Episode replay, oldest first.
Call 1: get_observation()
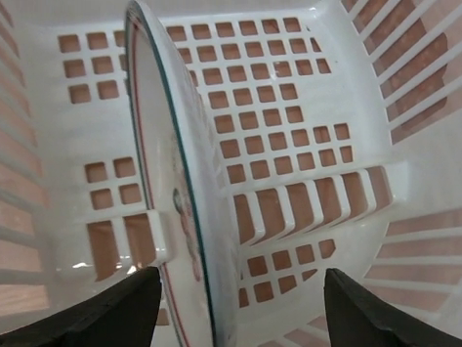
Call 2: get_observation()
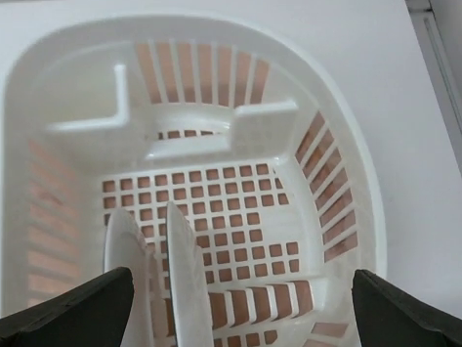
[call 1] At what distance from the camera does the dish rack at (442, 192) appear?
0.274 metres

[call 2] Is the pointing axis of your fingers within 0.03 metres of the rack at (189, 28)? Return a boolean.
False

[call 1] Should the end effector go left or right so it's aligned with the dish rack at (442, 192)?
Right

